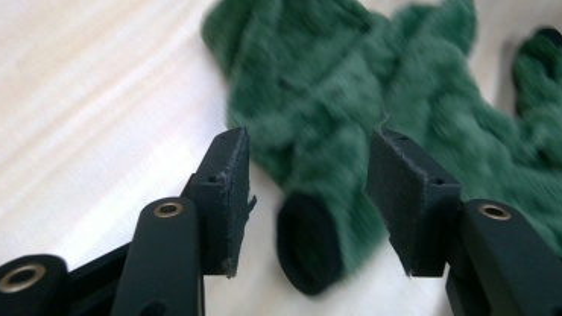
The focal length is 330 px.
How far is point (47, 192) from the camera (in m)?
0.174
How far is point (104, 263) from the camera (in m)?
0.063
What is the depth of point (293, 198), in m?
0.139
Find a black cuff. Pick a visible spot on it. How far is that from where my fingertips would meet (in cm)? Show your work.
Where the fingertips would meet: pixel (309, 155), depth ≈ 11.4 cm
Black cuff: pixel (309, 243), depth ≈ 12.9 cm
Ahead = object depth - fingertip depth = 12.9 - 11.4 = 1.5 cm
Right of the fingertips ≈ 0.1 cm
Down from the fingertips ≈ 3.6 cm
Total distance = √(ahead² + right² + down²) = √(1.5² + 0.1² + 3.6²) = 3.9 cm
